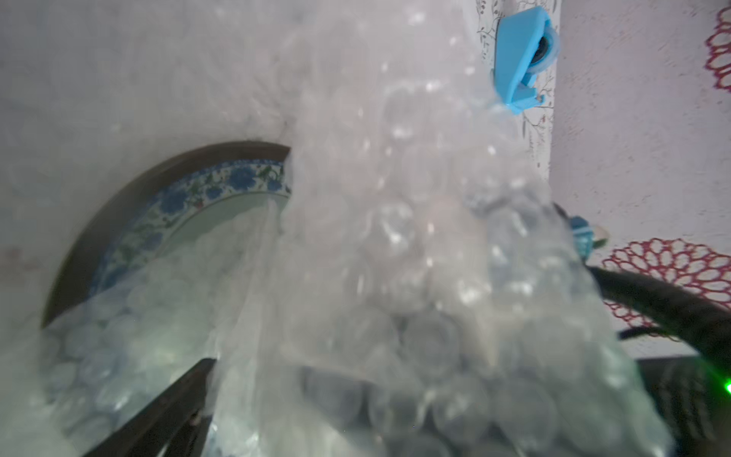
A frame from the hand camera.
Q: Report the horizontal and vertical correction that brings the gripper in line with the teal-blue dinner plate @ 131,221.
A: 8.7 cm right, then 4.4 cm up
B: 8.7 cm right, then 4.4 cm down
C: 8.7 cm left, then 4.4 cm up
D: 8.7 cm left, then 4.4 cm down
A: C
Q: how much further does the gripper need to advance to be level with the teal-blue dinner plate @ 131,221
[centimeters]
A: 2.9 cm
